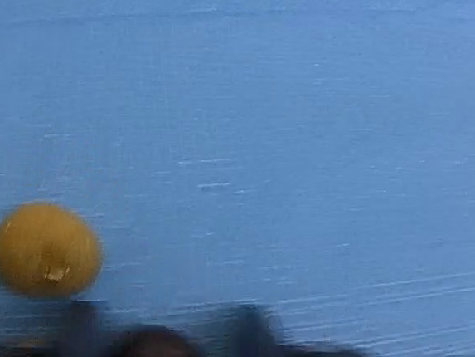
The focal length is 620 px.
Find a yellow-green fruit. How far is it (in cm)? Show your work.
Location: (46, 250)
Edge pixels: (47, 203), (47, 297)
Span in the image = 297 - 203 = 94 px
Physical span ≈ 2.5 cm
Distance from the camera = focal length · physical span / span in the image = 620 · 2.5 / 94 = 16.5 cm
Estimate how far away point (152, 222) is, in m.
0.177
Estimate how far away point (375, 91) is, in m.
0.207
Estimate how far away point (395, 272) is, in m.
0.176
